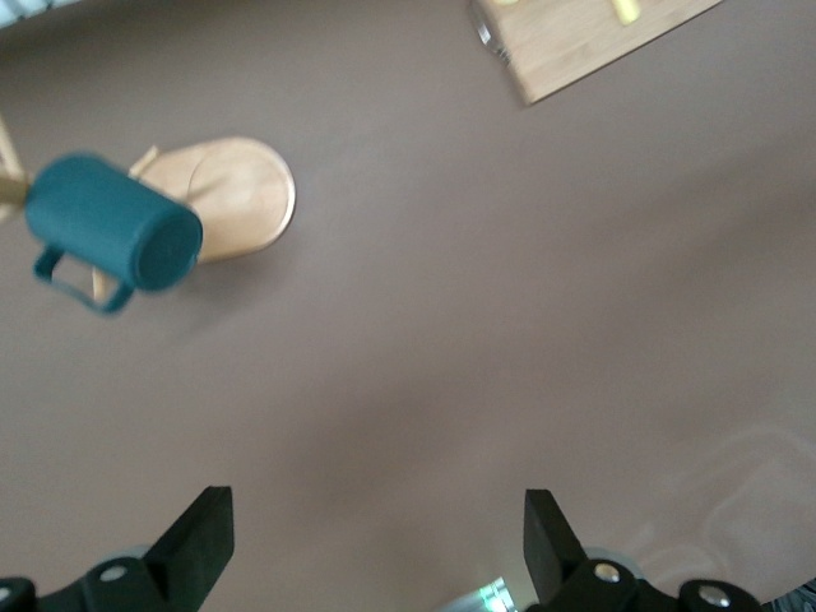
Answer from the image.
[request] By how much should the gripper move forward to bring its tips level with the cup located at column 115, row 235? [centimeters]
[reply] The cup located at column 115, row 235: 21.2 cm.
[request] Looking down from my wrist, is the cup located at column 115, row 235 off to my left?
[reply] yes
